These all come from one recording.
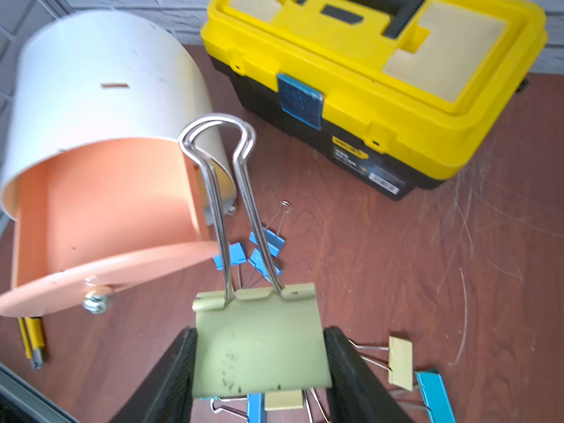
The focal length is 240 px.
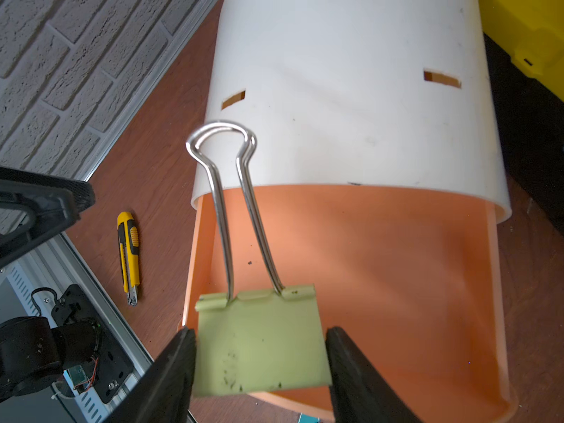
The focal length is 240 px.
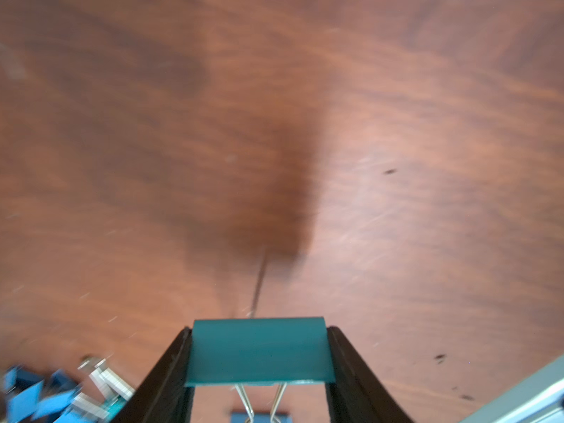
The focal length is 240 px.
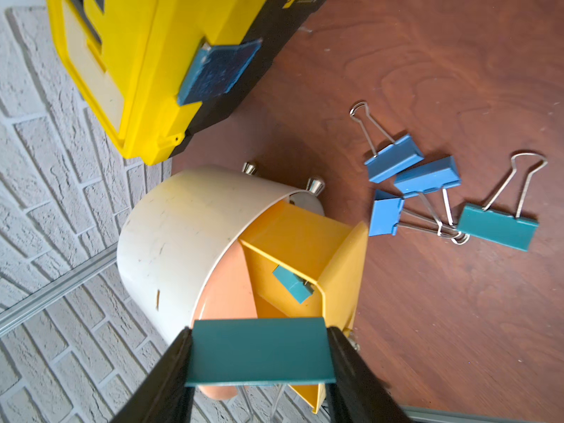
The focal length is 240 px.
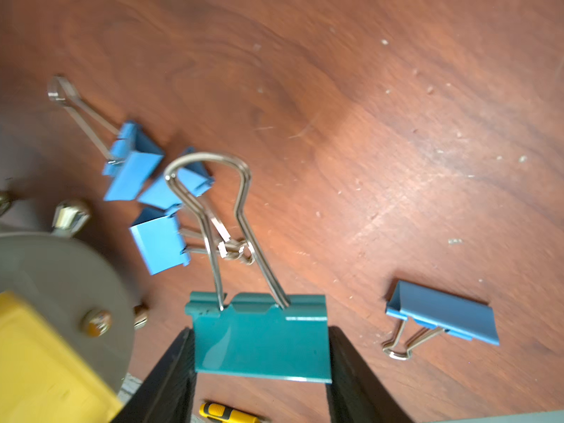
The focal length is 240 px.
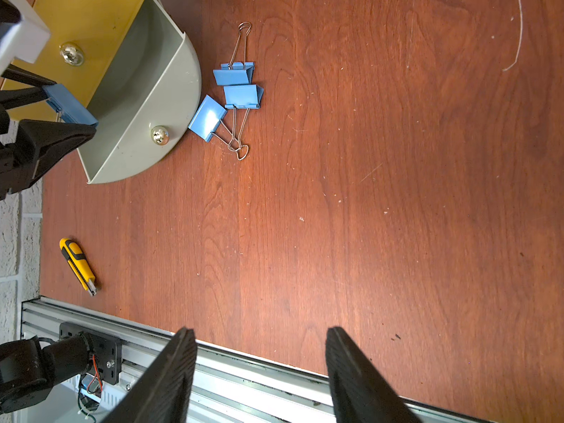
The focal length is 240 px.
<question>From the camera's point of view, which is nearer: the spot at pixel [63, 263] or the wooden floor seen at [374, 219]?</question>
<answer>the wooden floor seen at [374, 219]</answer>
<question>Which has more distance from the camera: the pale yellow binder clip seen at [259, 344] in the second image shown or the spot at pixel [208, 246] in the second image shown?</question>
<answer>the spot at pixel [208, 246] in the second image shown</answer>
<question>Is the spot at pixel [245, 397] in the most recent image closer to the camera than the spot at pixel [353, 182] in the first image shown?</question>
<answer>yes</answer>
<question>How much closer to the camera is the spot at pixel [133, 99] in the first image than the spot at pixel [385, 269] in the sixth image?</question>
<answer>5.0 centimetres</answer>
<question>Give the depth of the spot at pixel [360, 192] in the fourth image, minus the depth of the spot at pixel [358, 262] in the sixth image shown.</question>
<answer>6.2 centimetres</answer>
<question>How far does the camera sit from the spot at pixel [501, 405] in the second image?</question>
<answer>13.1 centimetres</answer>
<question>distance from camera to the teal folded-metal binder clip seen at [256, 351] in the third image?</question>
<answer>8.3 centimetres</answer>
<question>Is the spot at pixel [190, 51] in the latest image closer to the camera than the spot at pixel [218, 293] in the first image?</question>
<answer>no</answer>
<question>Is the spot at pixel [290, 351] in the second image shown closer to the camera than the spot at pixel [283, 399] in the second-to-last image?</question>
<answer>yes</answer>
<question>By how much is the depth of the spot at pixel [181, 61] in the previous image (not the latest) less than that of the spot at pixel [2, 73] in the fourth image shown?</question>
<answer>13.7 centimetres</answer>
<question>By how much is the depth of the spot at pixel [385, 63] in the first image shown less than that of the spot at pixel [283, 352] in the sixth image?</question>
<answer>4.6 centimetres</answer>
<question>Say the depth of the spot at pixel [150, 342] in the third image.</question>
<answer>15.9 centimetres</answer>
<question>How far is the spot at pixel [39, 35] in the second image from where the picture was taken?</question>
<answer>34.2 centimetres</answer>
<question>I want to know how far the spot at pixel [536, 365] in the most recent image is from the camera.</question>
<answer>20.4 centimetres</answer>
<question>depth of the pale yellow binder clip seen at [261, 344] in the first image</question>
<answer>8.8 centimetres</answer>
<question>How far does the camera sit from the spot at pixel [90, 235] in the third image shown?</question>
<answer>11.6 centimetres</answer>
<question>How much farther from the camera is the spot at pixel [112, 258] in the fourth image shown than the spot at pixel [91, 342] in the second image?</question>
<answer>32.3 centimetres</answer>
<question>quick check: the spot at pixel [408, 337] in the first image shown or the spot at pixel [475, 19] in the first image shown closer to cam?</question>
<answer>the spot at pixel [475, 19] in the first image shown</answer>
